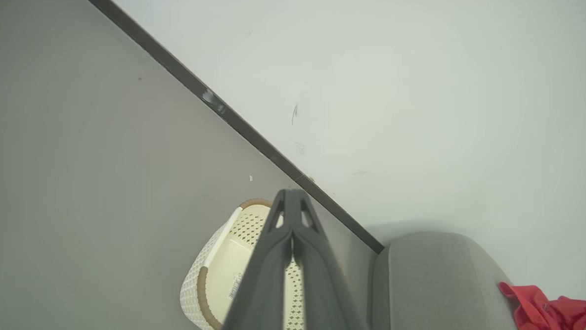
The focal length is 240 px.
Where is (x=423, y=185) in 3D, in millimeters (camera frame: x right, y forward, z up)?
(357, 662, -56)

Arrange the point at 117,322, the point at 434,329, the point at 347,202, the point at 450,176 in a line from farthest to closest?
the point at 347,202 → the point at 450,176 → the point at 434,329 → the point at 117,322

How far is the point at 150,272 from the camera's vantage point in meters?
0.416

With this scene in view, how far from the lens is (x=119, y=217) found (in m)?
0.424

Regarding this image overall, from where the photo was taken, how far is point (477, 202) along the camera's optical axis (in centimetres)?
64.1

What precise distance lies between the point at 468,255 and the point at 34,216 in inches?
34.39

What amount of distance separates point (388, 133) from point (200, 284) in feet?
1.662

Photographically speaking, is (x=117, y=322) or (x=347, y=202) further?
(x=347, y=202)

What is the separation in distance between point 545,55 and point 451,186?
345mm

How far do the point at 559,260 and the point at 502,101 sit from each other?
603 mm

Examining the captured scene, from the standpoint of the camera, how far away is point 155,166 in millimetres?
508

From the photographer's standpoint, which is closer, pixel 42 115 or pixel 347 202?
pixel 42 115

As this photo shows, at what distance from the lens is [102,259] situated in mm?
380

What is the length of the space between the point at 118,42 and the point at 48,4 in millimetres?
151

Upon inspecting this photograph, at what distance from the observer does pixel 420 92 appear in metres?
0.512

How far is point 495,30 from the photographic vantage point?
407mm

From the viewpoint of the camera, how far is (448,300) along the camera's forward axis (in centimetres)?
54.3

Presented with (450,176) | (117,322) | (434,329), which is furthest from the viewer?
(450,176)

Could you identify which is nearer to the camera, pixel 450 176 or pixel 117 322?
pixel 117 322

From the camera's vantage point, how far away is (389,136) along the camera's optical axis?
1.965 feet

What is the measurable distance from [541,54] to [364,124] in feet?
1.140

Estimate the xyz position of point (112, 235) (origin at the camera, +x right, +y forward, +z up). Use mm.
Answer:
(-303, 405, -118)

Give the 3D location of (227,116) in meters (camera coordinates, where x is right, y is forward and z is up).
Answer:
(-0.185, 0.691, 0.138)
